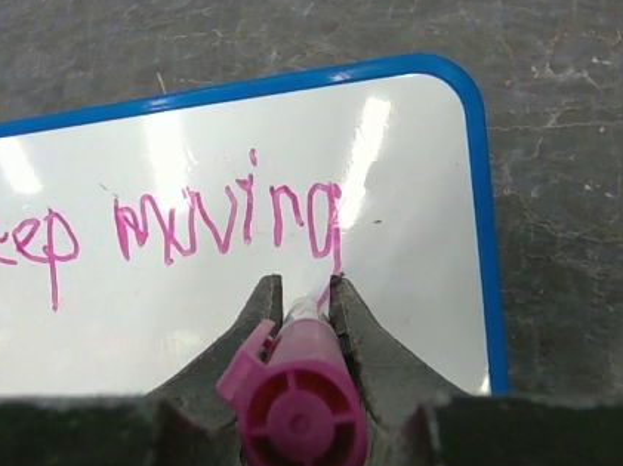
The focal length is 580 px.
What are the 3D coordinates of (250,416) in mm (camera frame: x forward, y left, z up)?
(72, 7, -23)

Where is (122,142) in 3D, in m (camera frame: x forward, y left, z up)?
(0.218, 0.071, 0.034)

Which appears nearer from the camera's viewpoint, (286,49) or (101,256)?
(101,256)

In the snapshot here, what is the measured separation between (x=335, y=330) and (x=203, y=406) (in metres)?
0.04

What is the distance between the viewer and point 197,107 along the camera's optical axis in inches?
7.97

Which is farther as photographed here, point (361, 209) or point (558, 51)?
point (558, 51)

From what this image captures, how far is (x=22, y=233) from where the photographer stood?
0.823 ft

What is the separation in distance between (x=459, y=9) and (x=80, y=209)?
0.837ft

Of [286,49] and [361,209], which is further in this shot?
[286,49]

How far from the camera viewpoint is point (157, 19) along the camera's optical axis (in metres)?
0.47

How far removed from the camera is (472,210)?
18.3 centimetres

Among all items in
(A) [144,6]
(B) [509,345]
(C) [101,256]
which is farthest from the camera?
(A) [144,6]

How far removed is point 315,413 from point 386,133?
0.414 feet

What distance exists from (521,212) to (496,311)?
12.3 cm

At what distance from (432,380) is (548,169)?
0.806 feet

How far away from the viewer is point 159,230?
0.744 ft

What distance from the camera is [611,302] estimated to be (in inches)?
10.49

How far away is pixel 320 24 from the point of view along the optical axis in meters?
0.40

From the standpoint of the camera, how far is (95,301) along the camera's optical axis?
0.25 metres

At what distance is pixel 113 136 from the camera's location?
0.22 m

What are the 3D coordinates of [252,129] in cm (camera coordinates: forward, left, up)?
(19.8, 2.0, 3.6)

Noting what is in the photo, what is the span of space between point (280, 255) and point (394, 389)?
0.444 ft

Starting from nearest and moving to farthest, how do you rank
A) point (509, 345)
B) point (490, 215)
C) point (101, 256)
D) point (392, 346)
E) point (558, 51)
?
point (392, 346)
point (490, 215)
point (101, 256)
point (509, 345)
point (558, 51)
